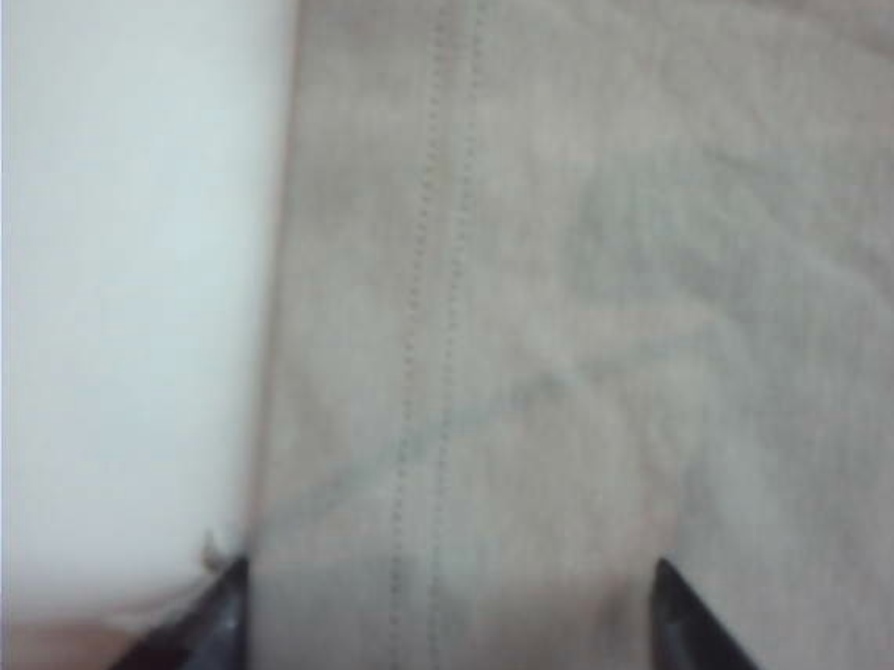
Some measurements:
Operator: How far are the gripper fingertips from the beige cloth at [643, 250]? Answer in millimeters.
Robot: 58
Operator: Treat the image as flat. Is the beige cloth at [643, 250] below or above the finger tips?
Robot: above
